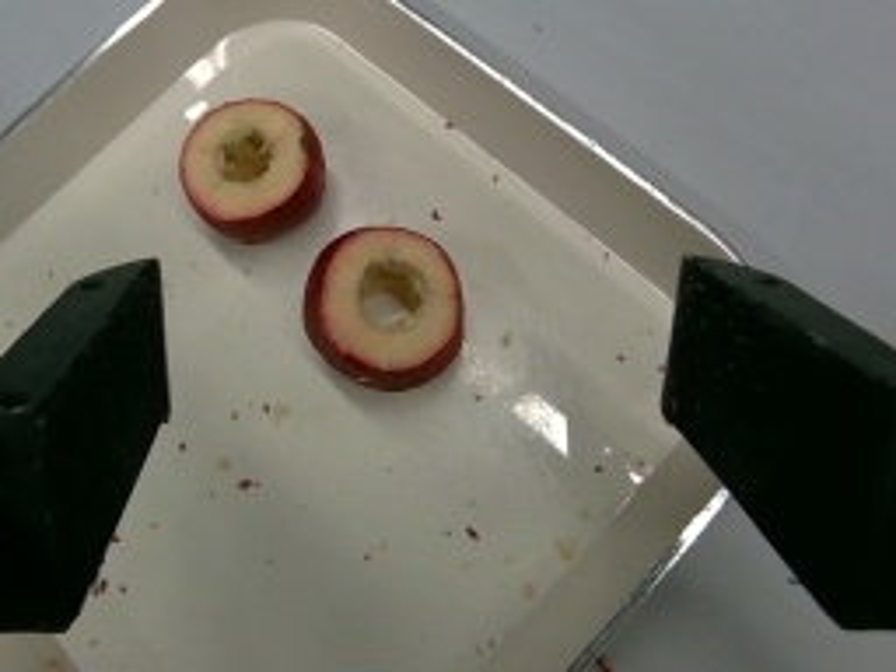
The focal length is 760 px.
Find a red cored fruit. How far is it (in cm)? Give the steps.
Location: (383, 292)
Opposite edges: (383, 229), (383, 390)
Apparent size = 390 - 229 = 161 px
Real size ≈ 2.9 cm
Distance = focal length × real size / apparent size = 760 × 2.9 / 161 = 13.7 cm
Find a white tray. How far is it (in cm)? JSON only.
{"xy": [435, 526], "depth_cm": 14.1}
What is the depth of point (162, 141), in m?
0.178
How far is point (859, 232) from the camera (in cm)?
15.0
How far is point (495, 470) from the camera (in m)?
0.142
